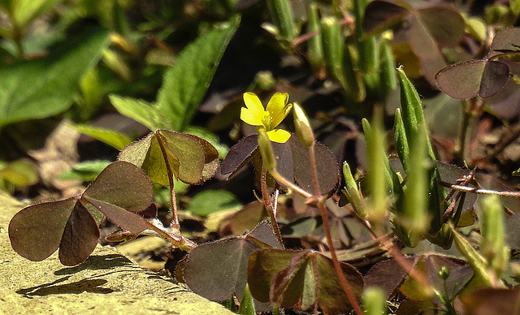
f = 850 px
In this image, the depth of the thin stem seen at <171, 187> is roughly 12.8 centimeters.
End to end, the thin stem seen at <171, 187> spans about 1.4 centimeters.
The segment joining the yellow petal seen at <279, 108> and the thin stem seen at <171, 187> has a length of 2.2 centimeters.
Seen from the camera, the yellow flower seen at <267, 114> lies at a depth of 11.9 centimeters.
